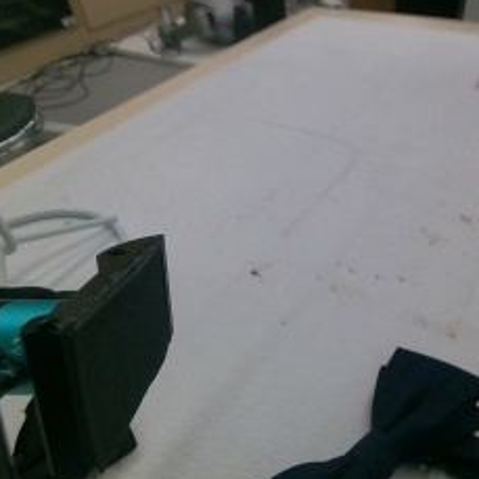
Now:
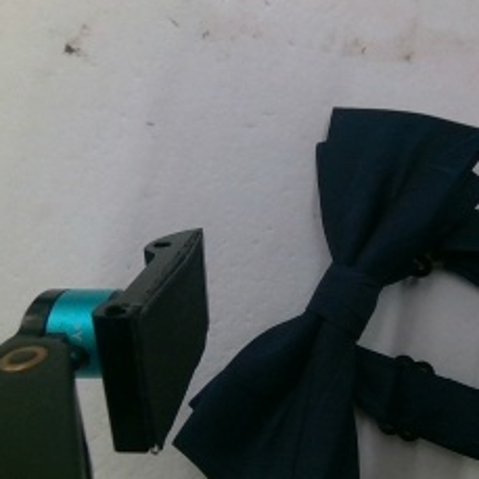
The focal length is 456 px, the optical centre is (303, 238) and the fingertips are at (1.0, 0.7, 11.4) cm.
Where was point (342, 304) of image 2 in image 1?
[371, 454]
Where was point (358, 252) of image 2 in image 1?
[390, 426]
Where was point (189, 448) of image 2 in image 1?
out of view
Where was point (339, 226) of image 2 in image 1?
[383, 410]
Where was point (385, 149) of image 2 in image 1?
[424, 377]
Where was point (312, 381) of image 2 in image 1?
out of view
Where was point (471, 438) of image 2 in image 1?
out of view
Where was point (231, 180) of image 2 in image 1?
[320, 369]
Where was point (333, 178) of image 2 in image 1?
[386, 385]
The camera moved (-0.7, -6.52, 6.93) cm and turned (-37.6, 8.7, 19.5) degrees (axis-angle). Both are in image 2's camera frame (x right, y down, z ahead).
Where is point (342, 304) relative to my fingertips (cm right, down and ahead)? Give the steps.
Match in image 1: (371, 454)
Lens distortion: small
Corrected for the turn = (371, 454) rotated by (37.6, -8.7, -19.5) degrees = (311, 123)
Parallax in y = 123 - 304 = -181 px
Pixels from centre = 123 - 238 = -115 px
Depth = (focal length * move down - pixels from centre * move ahead) / parallax = (456 * (-6.52) - (-115) * 6.93) / (-181) = (-2973.12 - (-796.95)) / (-181) = -2176.17 / (-181) = 12.0 cm
Right of the camera = (x - centre x) * depth / focal length = (342 - 303) * 12.0 / 456 = 1.0 cm
Down from the camera = (y - centre y) * depth / focal length = (304 - 238) * 12.0 / 456 = 1.7 cm
From the fingertips = (right, down, depth) - fingertips = (1.0, 1.7, 12.0) - (1.0, 0.7, 11.4) = (0.0, 1.0, 0.6) cm
Between the fingers? maybe
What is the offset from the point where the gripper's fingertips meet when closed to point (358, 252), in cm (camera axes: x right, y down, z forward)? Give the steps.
Match in image 1: (390, 426)
Lens distortion: small
Corrected for the turn = (390, 426) rotated by (37.6, -8.7, -19.5) degrees = (321, 92)
Parallax in y = 92 - 252 = -160 px
Pixels from centre = 92 - 238 = -146 px
Depth = (focal length * move down - pixels from centre * move ahead) / parallax = (456 * (-6.52) - (-146) * 6.93) / (-160) = (-2973.12 - (-1011.78)) / (-160) = -1961.34 / (-160) = 12.3 cm
Right of the camera = (x - centre x) * depth / focal length = (358 - 303) * 12.3 / 456 = 1.5 cm
Down from the camera = (y - centre y) * depth / focal length = (252 - 238) * 12.3 / 456 = 0.4 cm
From the fingertips = (right, down, depth) - fingertips = (1.5, 0.4, 12.3) - (1.0, 0.7, 11.4) = (0.5, -0.3, 0.9) cm
Between the fingers? maybe
